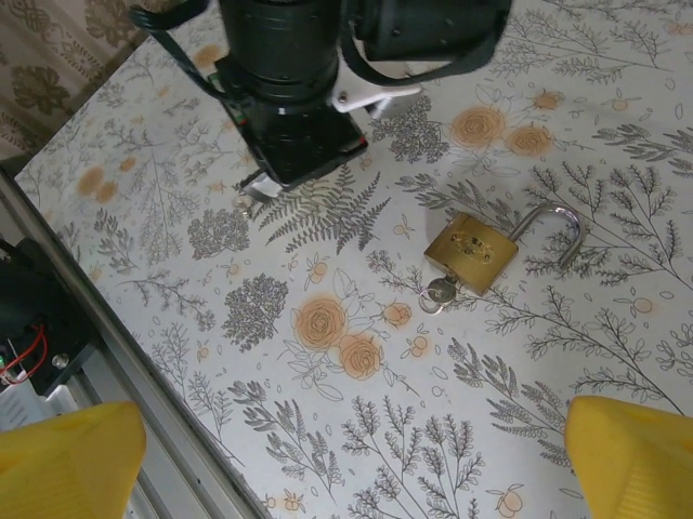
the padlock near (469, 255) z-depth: 272 mm
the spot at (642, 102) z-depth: 292 mm
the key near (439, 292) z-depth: 278 mm
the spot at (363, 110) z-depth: 382 mm
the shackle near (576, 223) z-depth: 273 mm
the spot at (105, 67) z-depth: 639 mm
